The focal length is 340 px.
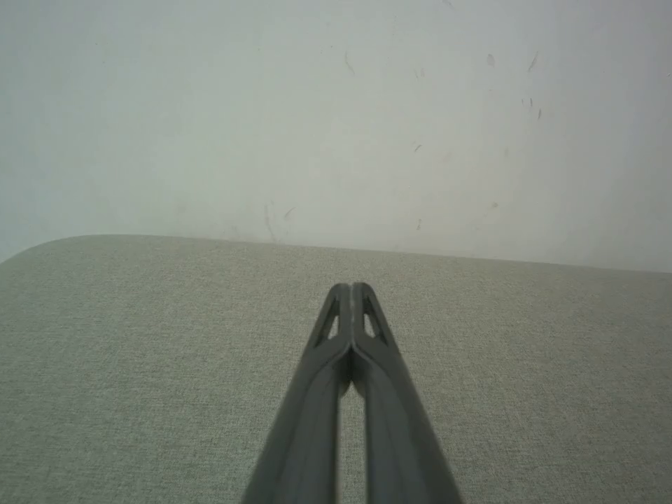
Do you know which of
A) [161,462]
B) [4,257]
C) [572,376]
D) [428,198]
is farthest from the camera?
[4,257]

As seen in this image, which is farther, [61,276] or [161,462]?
[61,276]

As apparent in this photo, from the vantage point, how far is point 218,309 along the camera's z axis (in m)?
0.32

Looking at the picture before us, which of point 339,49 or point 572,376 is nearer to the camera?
point 572,376

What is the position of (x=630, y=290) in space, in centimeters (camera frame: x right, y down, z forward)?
(37.6, 5.0, 41.1)

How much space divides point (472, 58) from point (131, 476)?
57.4cm

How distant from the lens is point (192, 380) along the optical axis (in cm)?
25.0

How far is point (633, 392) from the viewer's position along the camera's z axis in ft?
0.83

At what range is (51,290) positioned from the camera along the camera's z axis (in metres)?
0.35

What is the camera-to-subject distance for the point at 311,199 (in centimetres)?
58.7

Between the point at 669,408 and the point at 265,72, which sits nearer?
the point at 669,408

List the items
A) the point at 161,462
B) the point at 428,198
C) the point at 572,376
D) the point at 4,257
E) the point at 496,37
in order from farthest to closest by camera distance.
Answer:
the point at 4,257 > the point at 428,198 > the point at 496,37 > the point at 572,376 > the point at 161,462

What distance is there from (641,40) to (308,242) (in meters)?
0.60

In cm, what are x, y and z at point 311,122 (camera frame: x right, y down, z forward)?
(-3.7, -19.6, 52.7)

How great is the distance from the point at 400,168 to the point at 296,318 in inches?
13.36

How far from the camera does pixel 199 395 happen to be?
9.42 inches

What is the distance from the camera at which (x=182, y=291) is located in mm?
347

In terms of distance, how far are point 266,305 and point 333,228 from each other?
30.2cm

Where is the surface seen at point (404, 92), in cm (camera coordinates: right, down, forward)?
(10.0, -23.6, 49.8)

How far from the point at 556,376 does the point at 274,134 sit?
475mm

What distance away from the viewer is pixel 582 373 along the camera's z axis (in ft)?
0.88

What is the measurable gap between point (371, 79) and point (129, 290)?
0.41 metres

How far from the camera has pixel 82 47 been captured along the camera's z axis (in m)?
0.49
